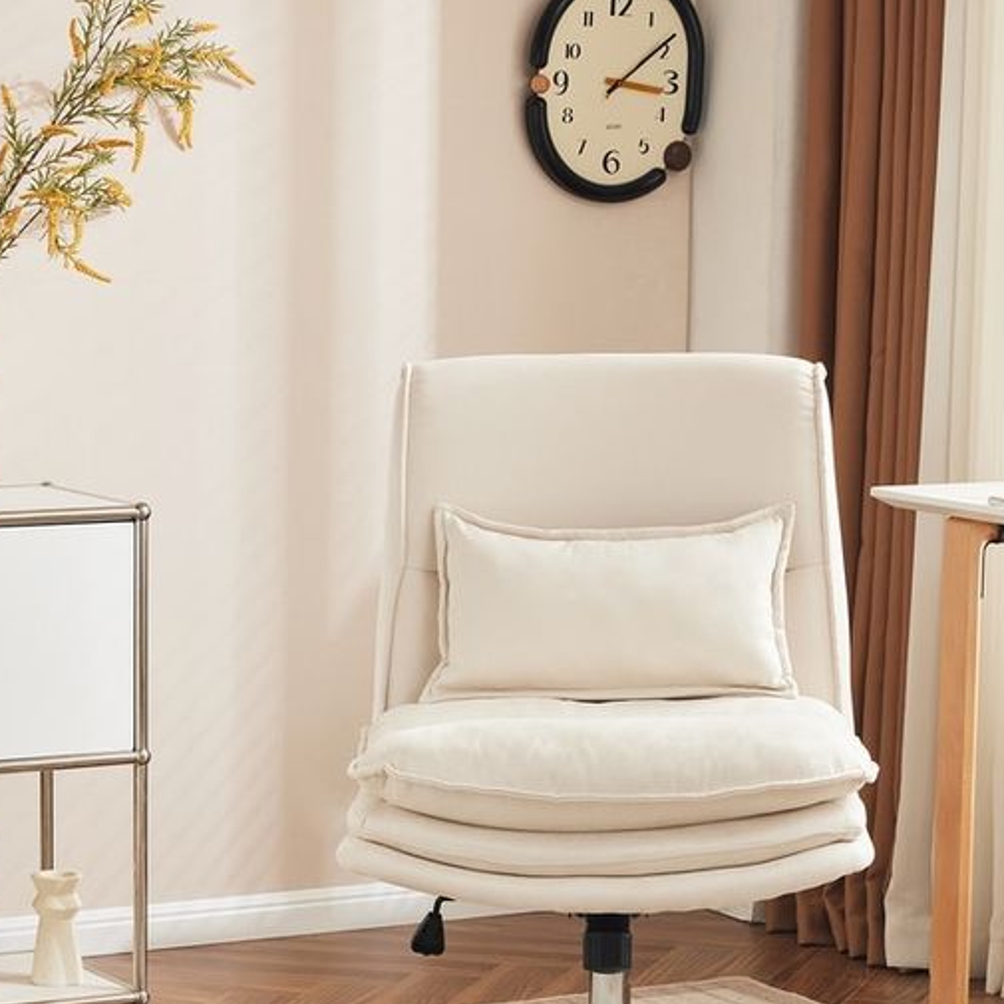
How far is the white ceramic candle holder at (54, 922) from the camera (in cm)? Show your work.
Edge pixels: (60, 870), (57, 989)
Physical span ≈ 17.8 cm
Apparent span = sqrt((60 - 57)^2 + (989 - 870)^2) = 119 px
Focal length ≈ 2570 px
Distance = focal length * physical span / apparent span = 2570 * 17.8 / 119 = 384.4 cm
